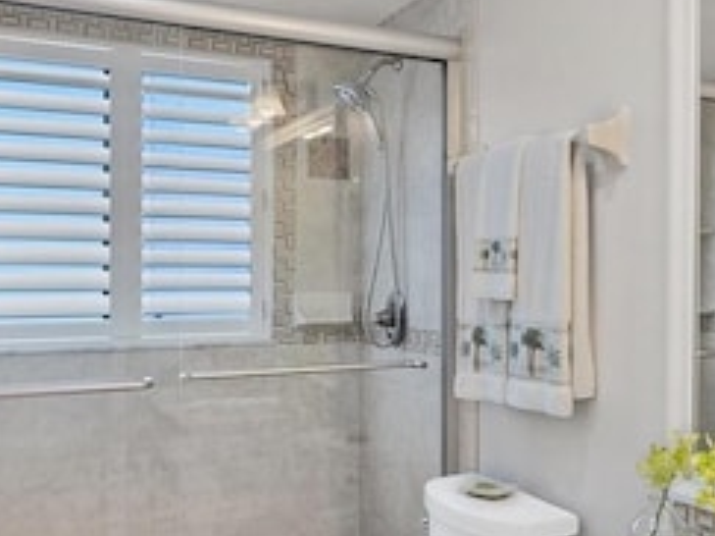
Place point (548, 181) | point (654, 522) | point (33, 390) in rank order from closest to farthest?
1. point (654, 522)
2. point (548, 181)
3. point (33, 390)

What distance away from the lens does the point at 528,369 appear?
1921 millimetres

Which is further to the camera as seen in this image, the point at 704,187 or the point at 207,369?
the point at 207,369

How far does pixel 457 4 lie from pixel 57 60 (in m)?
1.11

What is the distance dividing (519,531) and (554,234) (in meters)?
0.64

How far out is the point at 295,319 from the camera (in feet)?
8.84

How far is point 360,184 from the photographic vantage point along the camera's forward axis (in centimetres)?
272

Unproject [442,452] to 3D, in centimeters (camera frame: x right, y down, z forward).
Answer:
(26, 55, 257)

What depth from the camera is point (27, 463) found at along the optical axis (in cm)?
278

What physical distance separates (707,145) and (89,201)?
1.79 m

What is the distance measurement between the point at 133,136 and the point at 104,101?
0.12 metres

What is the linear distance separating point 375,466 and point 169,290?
2.73 ft

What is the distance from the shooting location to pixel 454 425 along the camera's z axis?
2.53 metres

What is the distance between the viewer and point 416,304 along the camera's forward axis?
266 cm

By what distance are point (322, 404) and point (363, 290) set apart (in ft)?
1.28

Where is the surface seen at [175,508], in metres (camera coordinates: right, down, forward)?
(-0.53, 0.73, 2.78)

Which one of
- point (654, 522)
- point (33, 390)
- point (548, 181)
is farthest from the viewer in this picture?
point (33, 390)

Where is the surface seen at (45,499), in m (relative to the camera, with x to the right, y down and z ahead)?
(-0.89, 0.69, 2.79)

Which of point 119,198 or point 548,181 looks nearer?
point 548,181

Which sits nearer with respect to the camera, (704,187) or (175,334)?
(704,187)

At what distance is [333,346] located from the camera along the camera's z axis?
273 cm

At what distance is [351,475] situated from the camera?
9.36 feet

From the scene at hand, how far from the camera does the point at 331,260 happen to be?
271 centimetres
